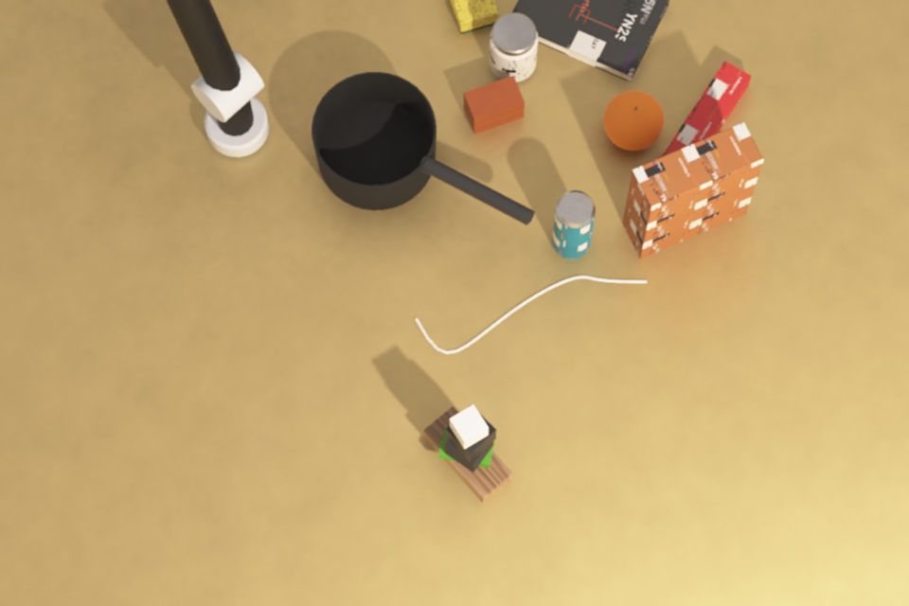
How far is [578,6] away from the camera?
10.860ft

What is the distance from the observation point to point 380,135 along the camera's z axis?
326.7cm

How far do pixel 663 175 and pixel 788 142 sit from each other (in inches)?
12.21

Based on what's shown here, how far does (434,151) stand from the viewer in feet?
10.479

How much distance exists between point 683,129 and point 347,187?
47.3 cm

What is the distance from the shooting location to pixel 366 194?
317.5cm

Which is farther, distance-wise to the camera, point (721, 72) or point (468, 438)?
point (721, 72)

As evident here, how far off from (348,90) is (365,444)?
494 millimetres

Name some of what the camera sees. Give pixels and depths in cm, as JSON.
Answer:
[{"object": "can", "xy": [573, 224], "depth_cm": 308.7}, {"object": "pot", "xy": [387, 146], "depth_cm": 326.2}]

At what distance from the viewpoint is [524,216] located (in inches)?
122.09

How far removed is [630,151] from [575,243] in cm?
19.4

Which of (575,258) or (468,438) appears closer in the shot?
(468,438)

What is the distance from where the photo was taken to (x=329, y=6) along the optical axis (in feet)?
10.939

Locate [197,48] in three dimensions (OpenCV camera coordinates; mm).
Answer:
(-331, -328, 3010)

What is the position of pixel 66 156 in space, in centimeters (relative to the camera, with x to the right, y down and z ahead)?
(-54.2, -20.4, 326.3)

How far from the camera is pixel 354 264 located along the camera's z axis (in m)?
3.211

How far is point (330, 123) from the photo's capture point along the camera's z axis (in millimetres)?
3273
